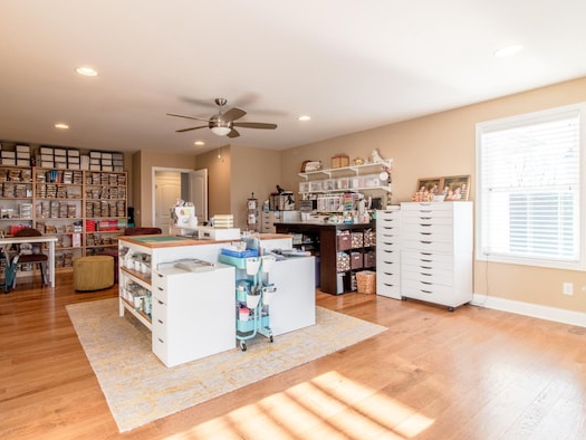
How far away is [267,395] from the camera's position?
84.8 inches

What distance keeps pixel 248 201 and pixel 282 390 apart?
4693 millimetres

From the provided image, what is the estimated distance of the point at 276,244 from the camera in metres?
3.54

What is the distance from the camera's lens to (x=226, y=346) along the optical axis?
9.14ft

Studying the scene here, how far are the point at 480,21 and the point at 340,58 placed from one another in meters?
1.02

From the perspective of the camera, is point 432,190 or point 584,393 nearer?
point 584,393

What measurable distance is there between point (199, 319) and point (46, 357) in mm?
1307

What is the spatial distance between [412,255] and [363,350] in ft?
6.36

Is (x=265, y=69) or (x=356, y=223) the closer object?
(x=265, y=69)

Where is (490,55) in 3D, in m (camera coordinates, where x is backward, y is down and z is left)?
(-2.99, -1.39, -1.66)

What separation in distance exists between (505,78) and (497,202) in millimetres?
1428

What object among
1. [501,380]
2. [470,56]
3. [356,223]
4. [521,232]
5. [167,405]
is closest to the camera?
[167,405]

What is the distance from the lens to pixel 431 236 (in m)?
4.25

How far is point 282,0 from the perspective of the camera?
212 centimetres

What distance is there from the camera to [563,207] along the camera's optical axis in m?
3.72

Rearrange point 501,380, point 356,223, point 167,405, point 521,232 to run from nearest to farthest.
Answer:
point 167,405, point 501,380, point 521,232, point 356,223

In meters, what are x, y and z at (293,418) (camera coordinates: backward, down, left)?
(-1.93, 1.14, 0.00)

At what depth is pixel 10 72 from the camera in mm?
2943

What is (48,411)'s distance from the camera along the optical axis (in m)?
1.92

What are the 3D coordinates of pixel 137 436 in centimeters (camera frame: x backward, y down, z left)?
(-173, 114, 82)

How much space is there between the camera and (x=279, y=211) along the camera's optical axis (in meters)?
6.36

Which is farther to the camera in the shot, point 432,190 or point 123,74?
point 432,190

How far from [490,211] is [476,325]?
1463 mm
